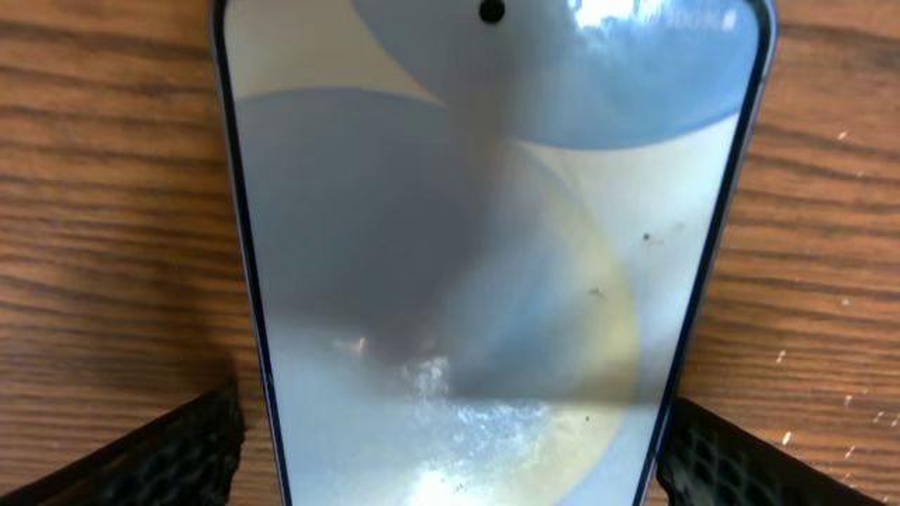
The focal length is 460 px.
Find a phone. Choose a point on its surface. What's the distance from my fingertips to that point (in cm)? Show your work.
Where the fingertips would meet: at (446, 415), depth ≈ 9.5 cm
Phone: at (488, 145), depth ≈ 6.5 cm
Forward = object depth − fingertip depth = 6.5 − 9.5 = -3.0 cm
Right of the fingertips ≈ 0.6 cm
Down from the fingertips ≈ -4.9 cm
Total distance = √(forward² + right² + down²) = √((-3.0)² + 0.6² + (-4.9)²) = 5.8 cm
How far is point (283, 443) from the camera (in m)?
0.09
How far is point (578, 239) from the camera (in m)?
0.07
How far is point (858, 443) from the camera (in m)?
0.10
